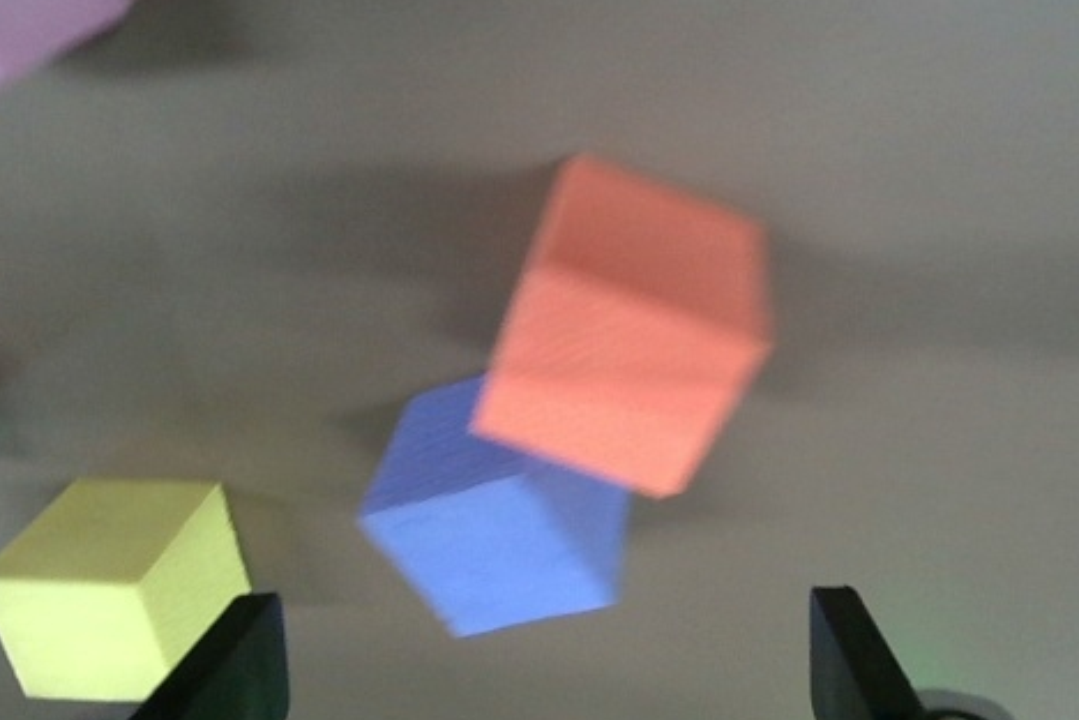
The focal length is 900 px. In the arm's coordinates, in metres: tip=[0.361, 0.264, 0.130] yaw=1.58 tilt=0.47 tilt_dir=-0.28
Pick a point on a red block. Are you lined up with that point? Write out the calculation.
Red block: at (632, 342)
Going straight down, the gripper lands at: (604, 355)
Error right in the picture ≈ 0.007 m
Error up in the picture ≈ 0.005 m
Picture right, in the arm's axes = (cos(yaw), sin(yaw)) = (cos(1.58), sin(1.58)) = (-0.009, 1.000)
Picture up, in the arm's axes = (-sin(yaw), cos(yaw)) = (-1.000, -0.009)
Move = error right × picture right + error up × picture up = 0.007 × (-0.009, 1.000) + 0.005 × (-1.000, -0.009) = (-0.005, 0.007) m
New position = tip + move = (0.361, 0.264) + (-0.005, 0.007) = (0.356, 0.271) m
Length of the move = √((-0.005)² + 0.007²) = 0.009 m
Lined up (within 0.02 m)? 0.009 < 0.02, so yes
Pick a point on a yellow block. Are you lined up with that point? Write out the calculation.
Yellow block: at (125, 571)
Going straight down, the gripper lands at: (604, 355)
Error right in the picture ≈ -0.173 m
Error up in the picture ≈ -0.116 m
Picture right, in the arm's axes = (cos(yaw), sin(yaw)) = (cos(1.58), sin(1.58)) = (-0.009, 1.000)
Picture up, in the arm's axes = (-sin(yaw), cos(yaw)) = (-1.000, -0.009)
Move = error right × picture right + error up × picture up = -0.173 × (-0.009, 1.000) + (-0.116) × (-1.000, -0.009) = (0.118, -0.172) m
New position = tip + move = (0.361, 0.264) + (0.118, -0.172) = (0.479, 0.092) m
Length of the move = √(0.118² + (-0.172)²) = 0.209 m
Lined up (within 0.02 m)? 0.209 ≥ 0.02, so no
